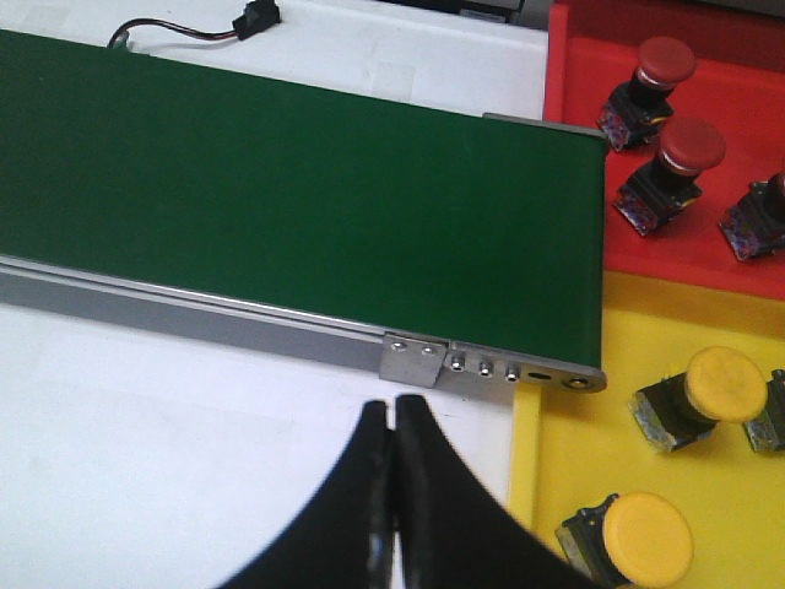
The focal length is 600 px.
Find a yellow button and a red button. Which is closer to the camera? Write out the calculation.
Yellow button: pixel (726, 385), depth ≈ 29.1 cm
Red button: pixel (666, 60), depth ≈ 38.9 cm
Comparison: 29.1 < 38.9
Closer to the camera: yellow button
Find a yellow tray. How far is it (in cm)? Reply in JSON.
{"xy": [582, 448], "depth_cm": 34.7}
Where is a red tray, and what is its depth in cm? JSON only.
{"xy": [734, 91], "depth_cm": 48.4}
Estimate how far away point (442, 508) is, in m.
0.077
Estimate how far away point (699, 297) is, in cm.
37.1
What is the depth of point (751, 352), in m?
0.381
